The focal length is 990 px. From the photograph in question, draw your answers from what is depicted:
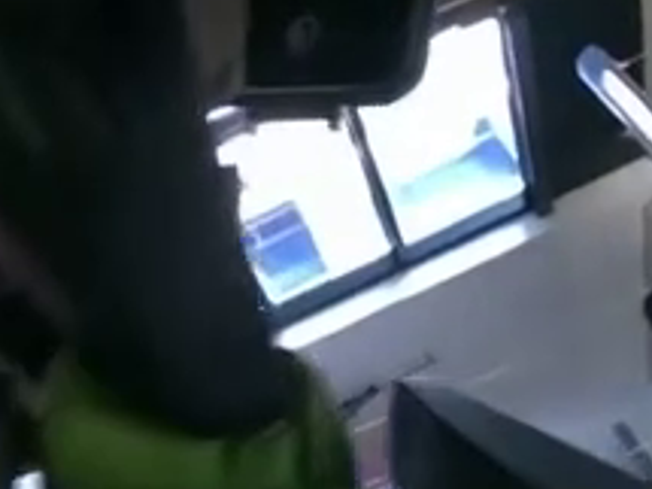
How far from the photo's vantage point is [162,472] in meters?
0.100

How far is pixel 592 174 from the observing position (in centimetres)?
491.3

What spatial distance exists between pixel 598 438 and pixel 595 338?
1.831ft

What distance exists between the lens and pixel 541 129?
15.536 feet

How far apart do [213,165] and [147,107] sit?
0.010 m

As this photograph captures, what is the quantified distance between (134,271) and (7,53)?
31mm

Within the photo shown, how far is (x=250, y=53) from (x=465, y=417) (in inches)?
4.60

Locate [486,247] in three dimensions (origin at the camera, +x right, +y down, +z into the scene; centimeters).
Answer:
(74.4, 1.6, 502.2)

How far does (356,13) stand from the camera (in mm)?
196

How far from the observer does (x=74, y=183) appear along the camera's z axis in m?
0.101

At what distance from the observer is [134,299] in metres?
0.097

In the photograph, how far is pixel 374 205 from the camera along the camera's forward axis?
16.188ft

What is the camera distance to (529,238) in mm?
4999

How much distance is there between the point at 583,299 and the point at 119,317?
5.171 metres

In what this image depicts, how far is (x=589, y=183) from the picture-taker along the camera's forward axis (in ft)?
16.214

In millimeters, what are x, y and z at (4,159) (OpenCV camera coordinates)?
(-35, -9, 103)

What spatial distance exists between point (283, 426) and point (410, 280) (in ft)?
16.337

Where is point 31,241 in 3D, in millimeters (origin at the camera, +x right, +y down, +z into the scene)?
(-31, 0, 101)
